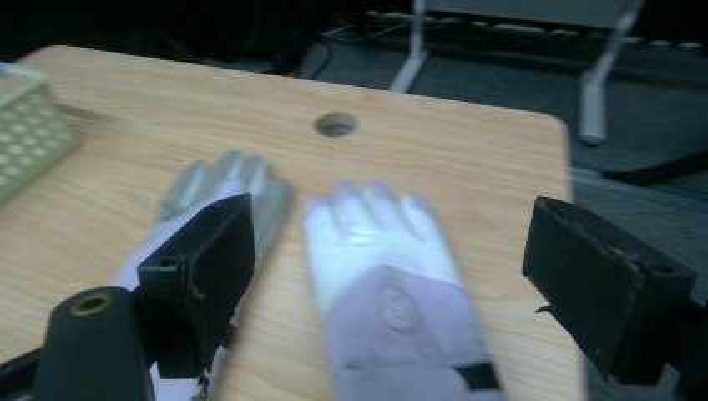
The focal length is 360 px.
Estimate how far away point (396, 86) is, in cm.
147.5
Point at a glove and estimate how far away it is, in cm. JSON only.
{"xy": [406, 353], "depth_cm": 21.1}
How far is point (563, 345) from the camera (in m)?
0.247
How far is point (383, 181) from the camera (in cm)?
36.0
